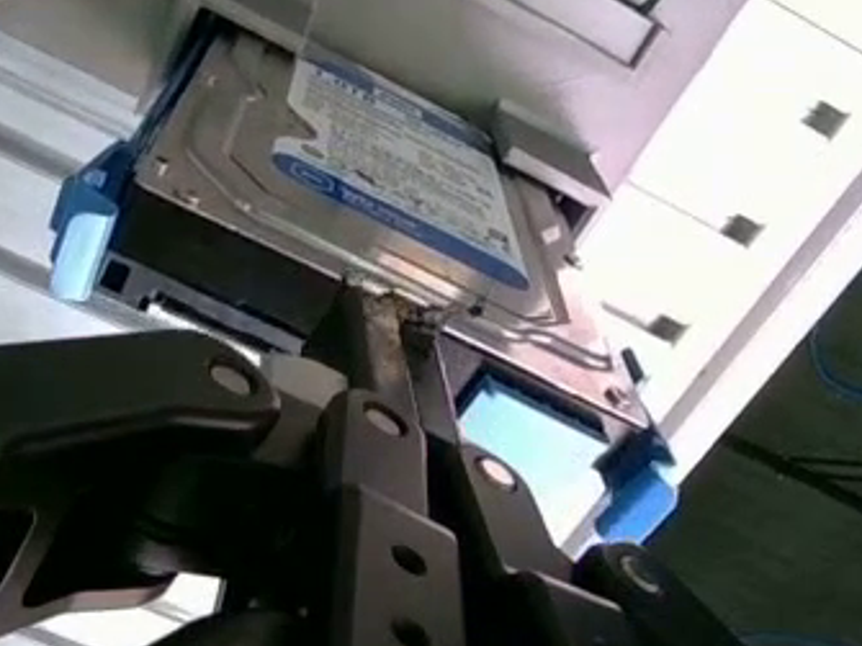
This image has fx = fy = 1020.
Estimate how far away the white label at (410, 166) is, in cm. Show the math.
Real size ≈ 5.7 cm
Opposite edges: (291, 107), (510, 215)
Apparent size = √((510 - 291)² + (215 - 107)²) = 244 px
Depth = focal length · real size / apparent size = 1020 · 5.7 / 244 = 23.8 cm
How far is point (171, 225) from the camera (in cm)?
16.7
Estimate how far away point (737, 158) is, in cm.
30.9
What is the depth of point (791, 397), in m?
1.223
